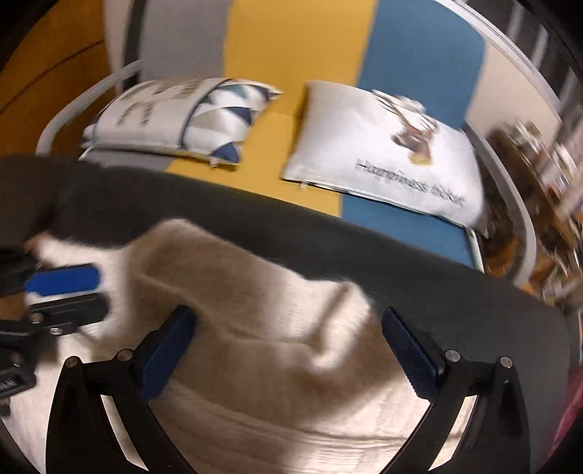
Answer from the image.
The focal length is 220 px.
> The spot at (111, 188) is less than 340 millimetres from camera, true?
yep
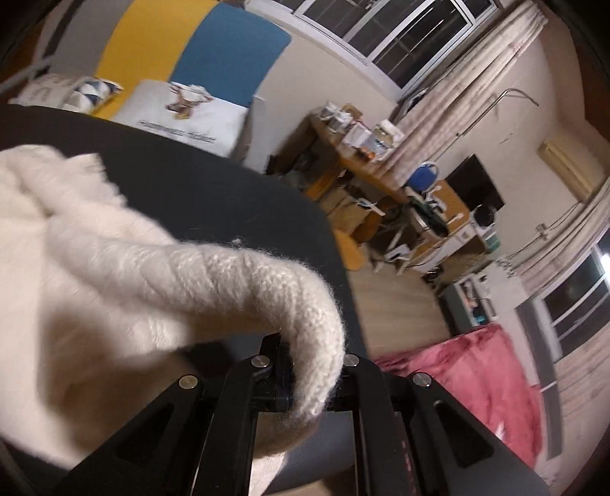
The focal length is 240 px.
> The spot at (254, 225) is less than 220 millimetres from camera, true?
nope
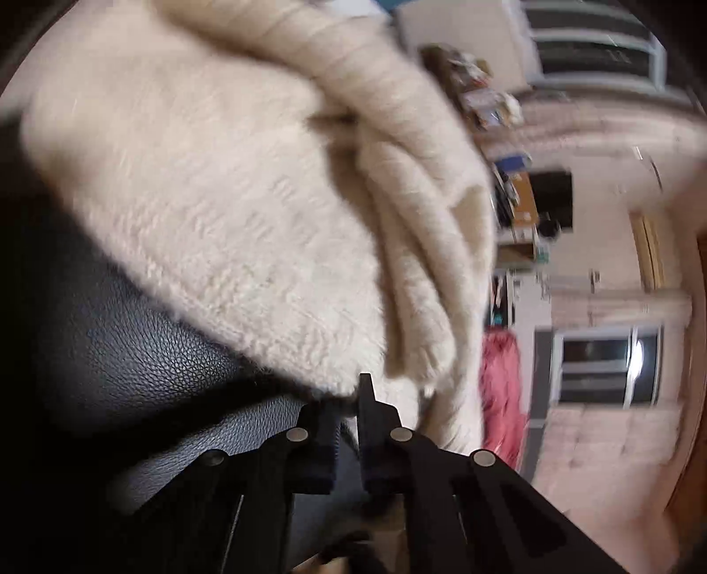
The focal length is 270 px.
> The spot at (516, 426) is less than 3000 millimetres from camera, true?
yep
